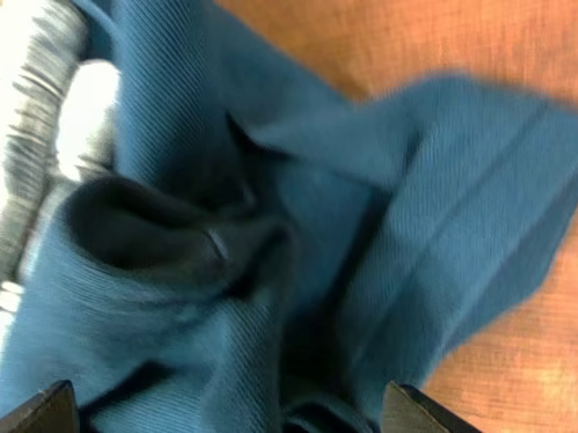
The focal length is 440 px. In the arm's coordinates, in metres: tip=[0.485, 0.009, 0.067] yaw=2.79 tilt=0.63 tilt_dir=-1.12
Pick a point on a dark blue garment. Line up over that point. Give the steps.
Dark blue garment: at (317, 230)
Going straight down, the gripper lands at: (323, 343)
Error right in the picture ≈ -0.004 m
Error up in the picture ≈ 0.038 m
Picture right, in the arm's axes = (cos(yaw), sin(yaw)) = (cos(2.79), sin(2.79)) = (-0.939, 0.344)
Picture up, in the arm's axes = (-sin(yaw), cos(yaw)) = (-0.344, -0.939)
Move = error right * picture right + error up * picture up = -0.004 * (-0.939, 0.344) + 0.038 * (-0.344, -0.939) = (-0.009, -0.037) m
Goal = tip + move = (0.485, 0.009) + (-0.009, -0.037) = (0.476, -0.028) m
Distance to move = sqrt((-0.009)^2 + (-0.037)^2) = 0.038 m
Lined up to begin with (within 0.02 m)? 0.038 >= 0.02, so no
